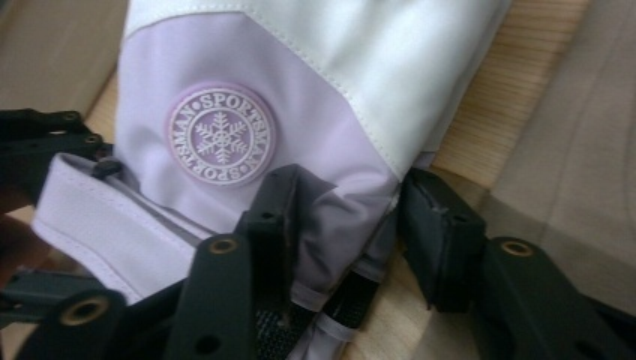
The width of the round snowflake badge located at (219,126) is 2.8 cm.
